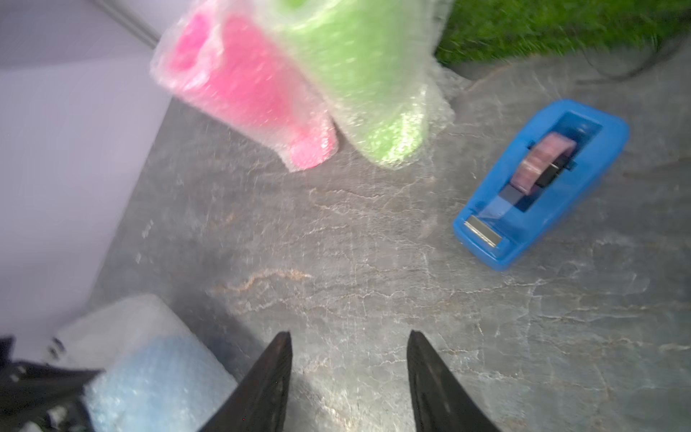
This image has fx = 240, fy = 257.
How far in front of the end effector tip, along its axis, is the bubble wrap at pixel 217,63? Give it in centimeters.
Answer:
around 14.0 cm
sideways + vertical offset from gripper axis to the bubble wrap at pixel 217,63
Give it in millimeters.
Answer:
left by 97 mm / up by 98 mm
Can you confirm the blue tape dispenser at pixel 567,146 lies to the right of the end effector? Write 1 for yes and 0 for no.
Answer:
1
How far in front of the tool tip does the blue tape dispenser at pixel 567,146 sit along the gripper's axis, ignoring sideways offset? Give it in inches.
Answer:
around 3.7 in
